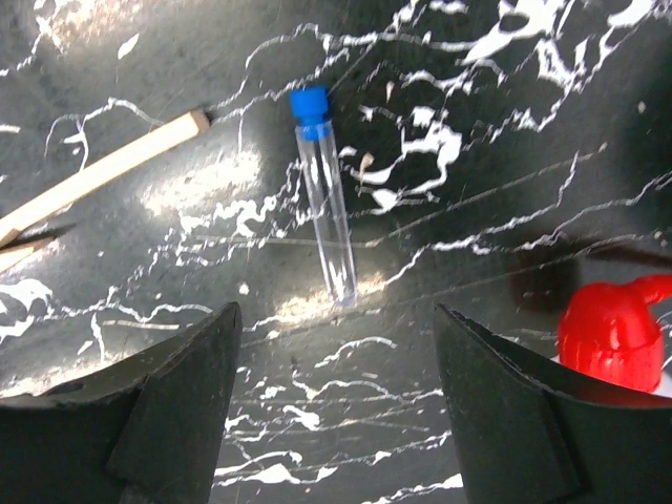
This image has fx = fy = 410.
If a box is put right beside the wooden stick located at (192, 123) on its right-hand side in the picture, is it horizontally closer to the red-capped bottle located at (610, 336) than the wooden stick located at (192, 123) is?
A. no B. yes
B.
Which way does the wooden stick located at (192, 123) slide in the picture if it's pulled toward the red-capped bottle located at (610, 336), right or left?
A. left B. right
B.
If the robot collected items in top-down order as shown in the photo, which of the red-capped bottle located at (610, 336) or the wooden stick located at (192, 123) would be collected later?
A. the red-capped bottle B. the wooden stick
A.
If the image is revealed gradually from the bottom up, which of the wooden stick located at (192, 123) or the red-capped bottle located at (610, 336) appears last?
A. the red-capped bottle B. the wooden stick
B.
